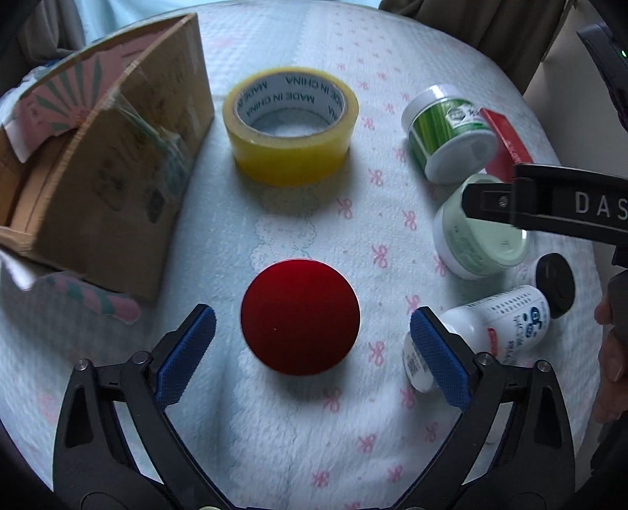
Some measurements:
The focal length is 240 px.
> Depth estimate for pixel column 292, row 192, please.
About 15.1 cm.
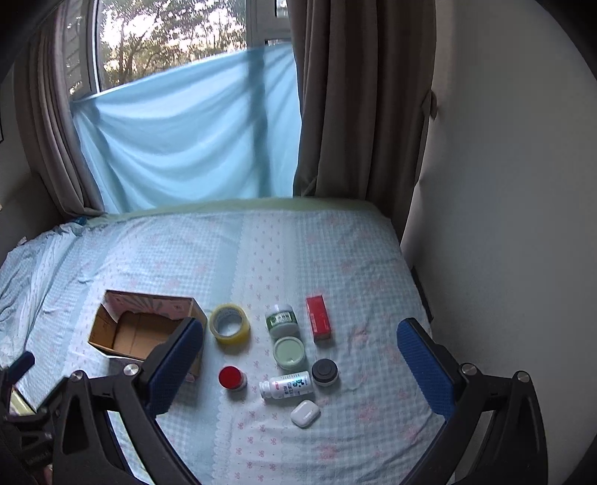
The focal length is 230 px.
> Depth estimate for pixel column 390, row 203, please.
About 90.1 cm.
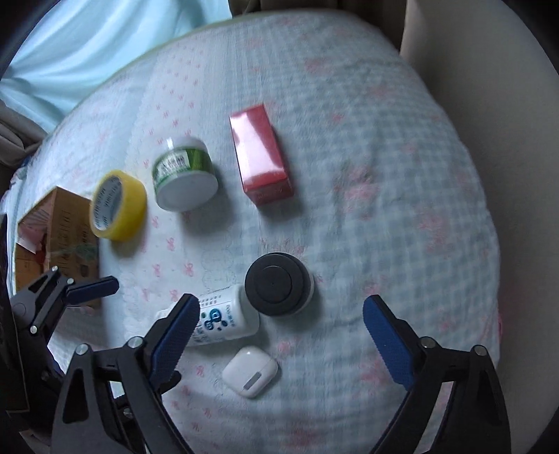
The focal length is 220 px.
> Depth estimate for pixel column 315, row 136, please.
About 22.4 cm.
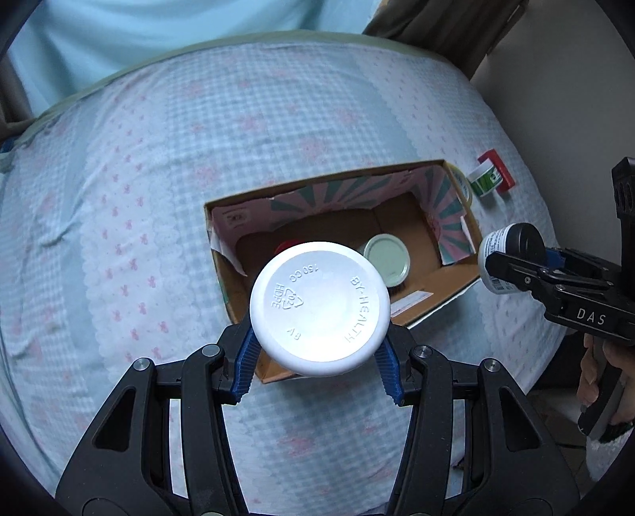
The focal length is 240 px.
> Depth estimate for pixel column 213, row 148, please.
About 33.2 cm.
